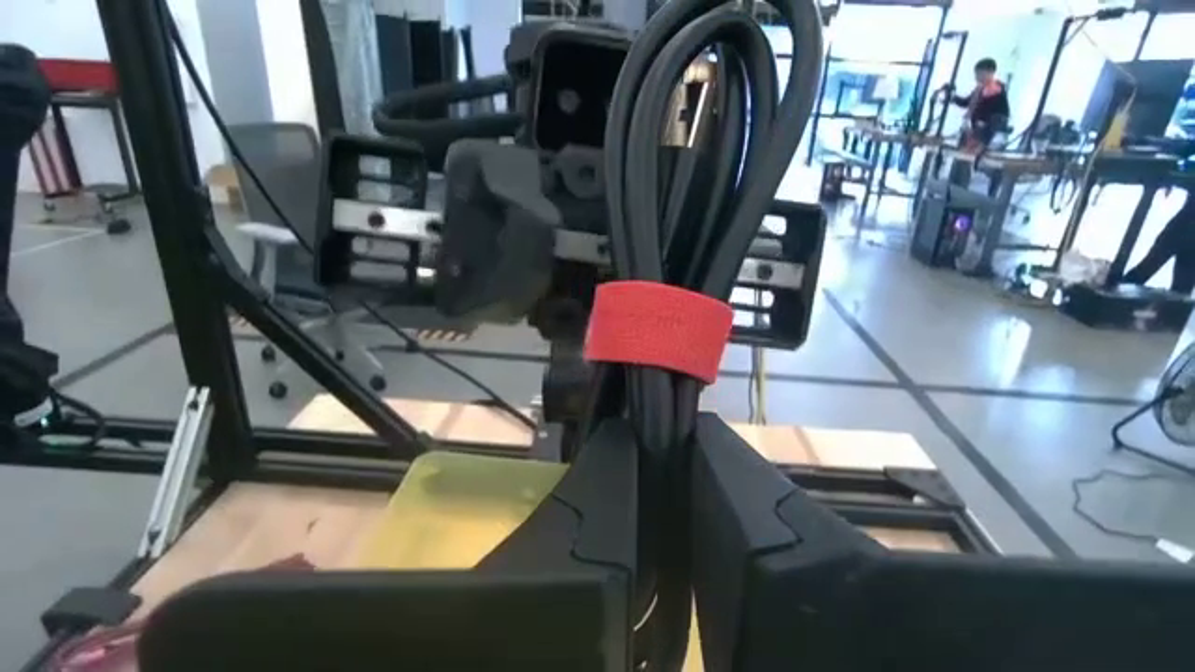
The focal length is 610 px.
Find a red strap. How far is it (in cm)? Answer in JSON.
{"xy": [658, 323], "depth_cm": 9.6}
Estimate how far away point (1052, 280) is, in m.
3.781
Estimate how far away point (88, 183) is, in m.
4.730
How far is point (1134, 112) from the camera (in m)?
3.450
